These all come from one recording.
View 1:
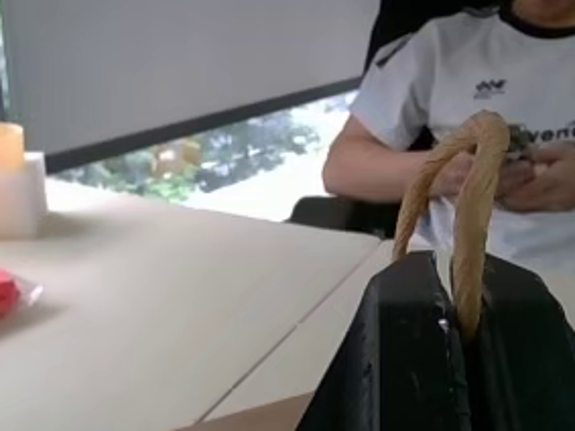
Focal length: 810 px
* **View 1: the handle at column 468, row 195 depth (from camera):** 81 mm
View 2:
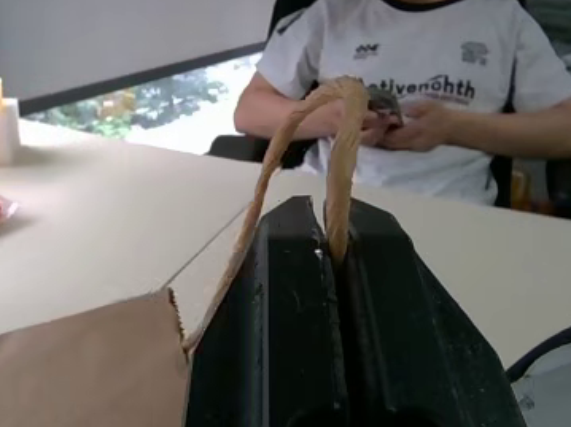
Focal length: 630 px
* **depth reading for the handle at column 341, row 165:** 83 mm
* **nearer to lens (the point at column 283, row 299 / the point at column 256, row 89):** The point at column 283, row 299
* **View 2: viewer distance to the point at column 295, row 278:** 71 mm
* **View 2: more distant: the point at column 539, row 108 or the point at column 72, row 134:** The point at column 539, row 108
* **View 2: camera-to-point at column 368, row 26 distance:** 1086 mm
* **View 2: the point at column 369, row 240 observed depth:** 77 mm
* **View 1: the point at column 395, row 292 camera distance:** 79 mm
